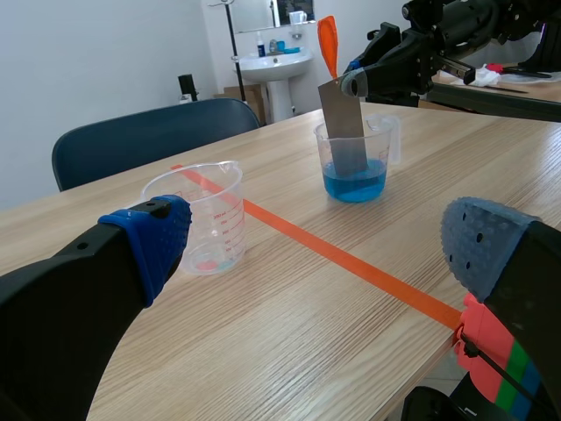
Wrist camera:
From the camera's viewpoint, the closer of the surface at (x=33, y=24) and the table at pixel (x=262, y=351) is the table at pixel (x=262, y=351).
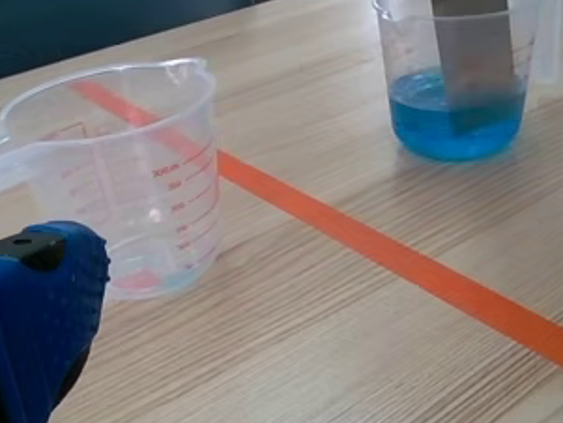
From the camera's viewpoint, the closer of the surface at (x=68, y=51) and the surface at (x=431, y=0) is the surface at (x=431, y=0).
